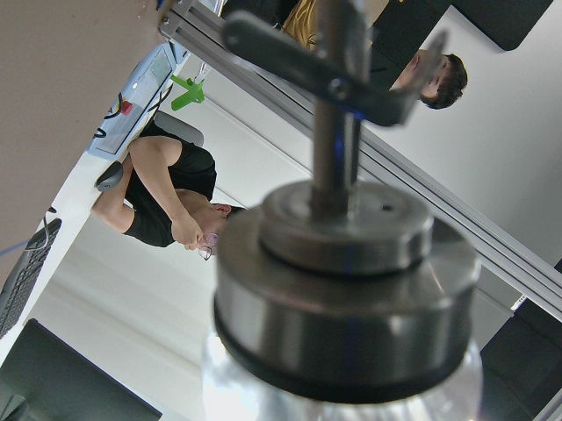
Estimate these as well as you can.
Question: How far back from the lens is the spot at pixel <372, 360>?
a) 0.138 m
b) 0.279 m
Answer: a) 0.138 m

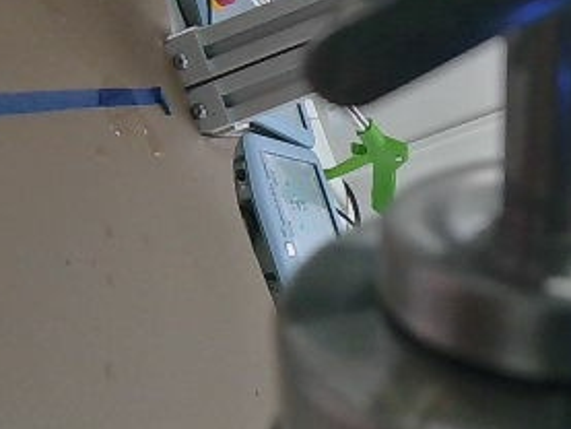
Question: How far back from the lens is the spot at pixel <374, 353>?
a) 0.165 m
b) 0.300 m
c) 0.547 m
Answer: a) 0.165 m

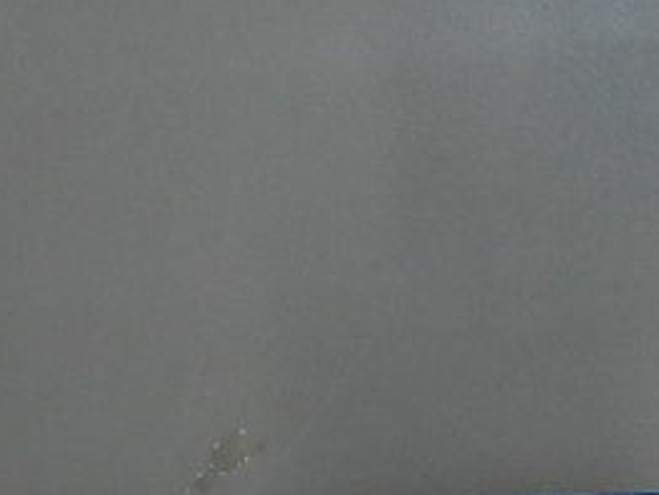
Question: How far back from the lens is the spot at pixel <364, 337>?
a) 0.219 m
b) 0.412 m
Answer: b) 0.412 m

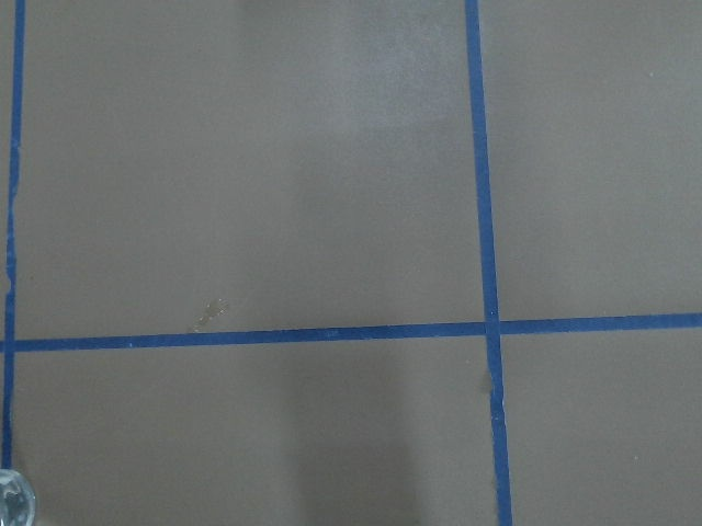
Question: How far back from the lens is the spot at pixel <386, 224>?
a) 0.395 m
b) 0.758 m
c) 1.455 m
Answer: a) 0.395 m

